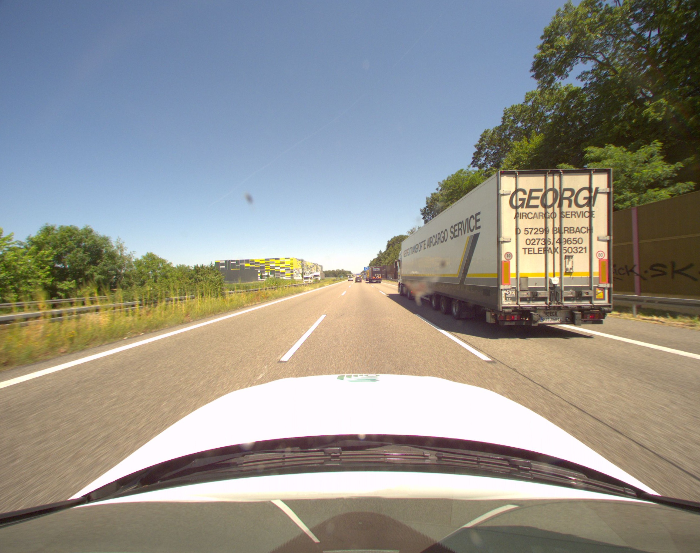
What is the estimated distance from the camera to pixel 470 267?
7.71m

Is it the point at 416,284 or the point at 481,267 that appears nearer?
the point at 481,267

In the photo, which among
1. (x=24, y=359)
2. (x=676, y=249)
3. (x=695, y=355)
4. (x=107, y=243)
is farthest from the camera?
(x=107, y=243)

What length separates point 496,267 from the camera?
621 cm

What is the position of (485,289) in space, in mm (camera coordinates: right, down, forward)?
(3346, 377, 6684)

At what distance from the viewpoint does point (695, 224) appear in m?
10.0

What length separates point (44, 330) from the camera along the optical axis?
19.9 ft

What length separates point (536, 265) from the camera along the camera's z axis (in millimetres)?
5151

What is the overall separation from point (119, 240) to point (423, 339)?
49.7 metres

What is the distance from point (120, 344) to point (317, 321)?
5.13m

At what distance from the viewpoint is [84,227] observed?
3232 centimetres

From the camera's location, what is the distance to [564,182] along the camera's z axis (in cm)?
520

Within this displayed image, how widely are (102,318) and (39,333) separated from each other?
1508mm

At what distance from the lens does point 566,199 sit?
5.12 meters

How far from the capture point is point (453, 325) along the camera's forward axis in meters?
7.74

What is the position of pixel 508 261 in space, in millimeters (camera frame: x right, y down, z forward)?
(3349, -281, 5702)

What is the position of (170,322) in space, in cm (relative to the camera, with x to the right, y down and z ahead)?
(-636, 161, 900)

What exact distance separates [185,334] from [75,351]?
83.5 inches

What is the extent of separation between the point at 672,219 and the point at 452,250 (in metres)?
9.83

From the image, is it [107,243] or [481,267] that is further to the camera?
[107,243]

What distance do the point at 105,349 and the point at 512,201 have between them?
944cm

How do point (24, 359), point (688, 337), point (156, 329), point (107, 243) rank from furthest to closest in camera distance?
point (107, 243)
point (156, 329)
point (688, 337)
point (24, 359)

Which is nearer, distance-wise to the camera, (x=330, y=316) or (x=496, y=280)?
(x=496, y=280)
